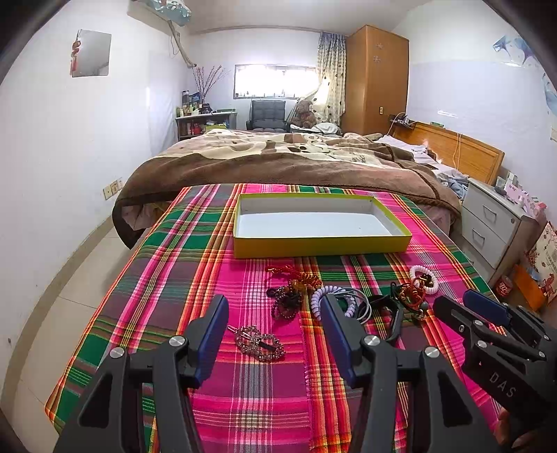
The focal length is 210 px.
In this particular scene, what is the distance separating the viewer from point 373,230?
362 millimetres

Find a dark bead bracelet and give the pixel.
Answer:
(287, 301)

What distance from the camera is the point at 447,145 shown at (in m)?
1.193

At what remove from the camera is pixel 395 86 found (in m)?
1.637

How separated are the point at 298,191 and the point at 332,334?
42.9cm

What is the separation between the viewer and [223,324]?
10.4cm

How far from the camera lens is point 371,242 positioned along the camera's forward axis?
292mm

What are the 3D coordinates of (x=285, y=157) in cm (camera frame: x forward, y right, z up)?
(95.2, 4.4, 40.6)

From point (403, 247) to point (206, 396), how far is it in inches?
13.27

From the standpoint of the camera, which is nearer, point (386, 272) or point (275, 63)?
point (386, 272)

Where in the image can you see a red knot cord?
(296, 273)

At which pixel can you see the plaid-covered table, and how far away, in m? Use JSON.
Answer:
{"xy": [166, 278], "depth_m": 0.247}

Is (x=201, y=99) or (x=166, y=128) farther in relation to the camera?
(x=201, y=99)

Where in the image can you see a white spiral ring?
(423, 277)

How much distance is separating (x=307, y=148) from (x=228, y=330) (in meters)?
1.156

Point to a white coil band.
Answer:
[315,301]

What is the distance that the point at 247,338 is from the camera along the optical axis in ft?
0.625

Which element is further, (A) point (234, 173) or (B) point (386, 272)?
(A) point (234, 173)

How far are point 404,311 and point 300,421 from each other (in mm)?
174

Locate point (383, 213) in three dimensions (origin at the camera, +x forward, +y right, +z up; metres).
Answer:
(0.384, 0.212, 0.060)

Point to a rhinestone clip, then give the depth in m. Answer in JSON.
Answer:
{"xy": [259, 343], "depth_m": 0.187}

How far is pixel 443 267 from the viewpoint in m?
0.282

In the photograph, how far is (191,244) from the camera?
0.308 m
